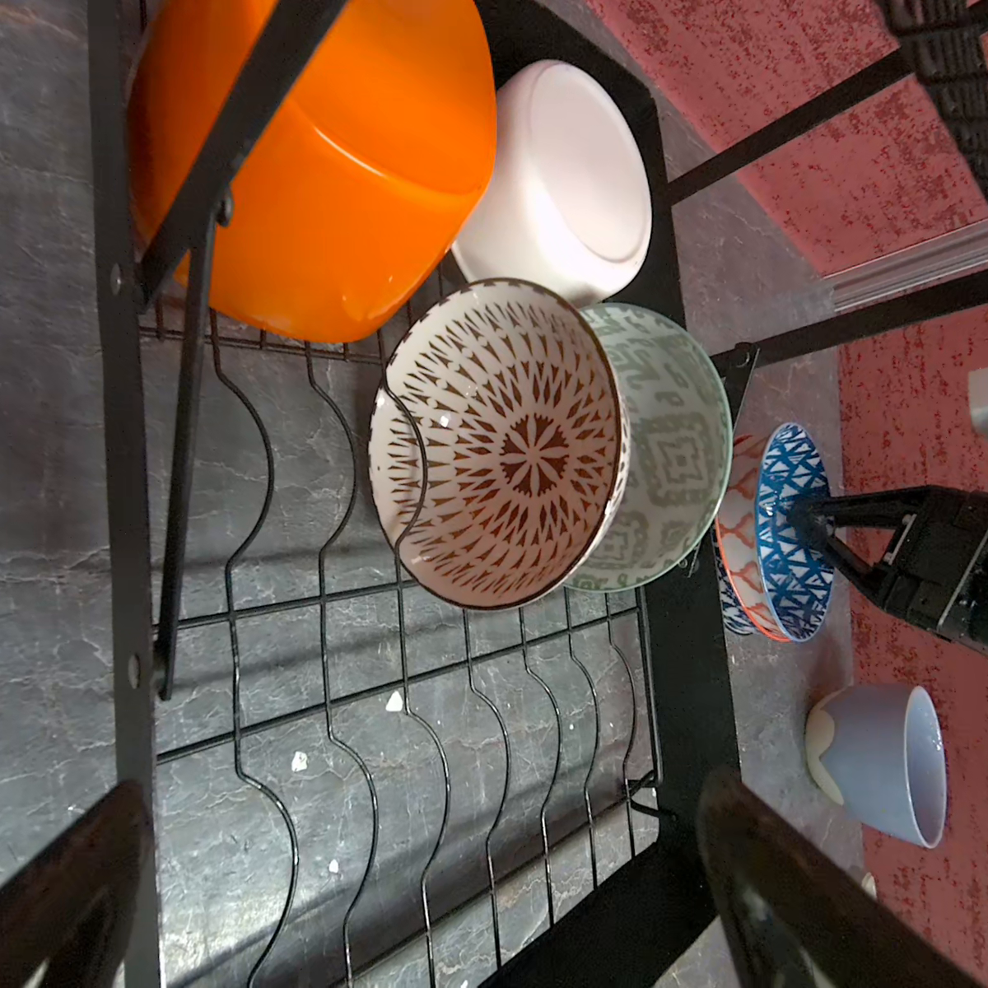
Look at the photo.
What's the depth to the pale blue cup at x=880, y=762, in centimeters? Looks like 44.5 cm.
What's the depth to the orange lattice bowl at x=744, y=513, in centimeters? Looks like 29.0 cm.
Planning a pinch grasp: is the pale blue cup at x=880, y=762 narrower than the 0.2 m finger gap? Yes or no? yes
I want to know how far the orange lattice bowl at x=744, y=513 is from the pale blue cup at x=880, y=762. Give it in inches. About 12.5 in, straight-line.
